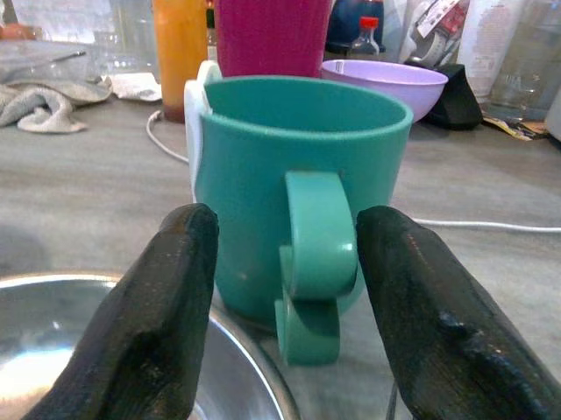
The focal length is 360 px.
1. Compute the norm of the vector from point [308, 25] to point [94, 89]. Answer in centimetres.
Estimated: 30.8 cm.
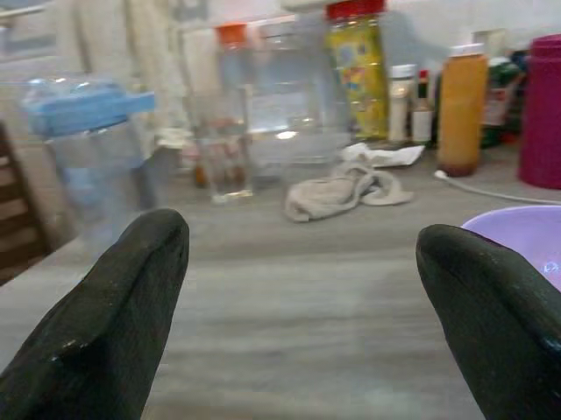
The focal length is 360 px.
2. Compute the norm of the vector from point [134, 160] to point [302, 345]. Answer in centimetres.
Estimated: 22.5 cm.
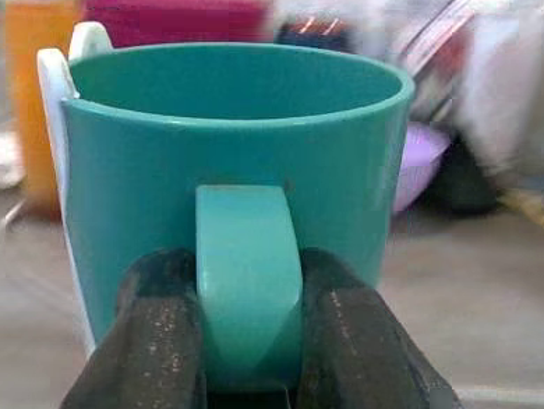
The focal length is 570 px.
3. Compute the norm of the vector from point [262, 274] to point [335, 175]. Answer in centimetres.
Estimated: 3.7 cm.
